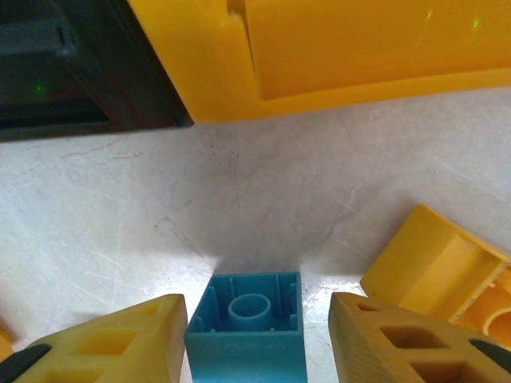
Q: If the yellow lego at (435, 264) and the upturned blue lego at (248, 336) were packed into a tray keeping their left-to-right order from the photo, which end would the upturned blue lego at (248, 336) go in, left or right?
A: left
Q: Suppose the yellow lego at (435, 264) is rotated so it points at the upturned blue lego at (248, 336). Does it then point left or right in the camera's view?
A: left
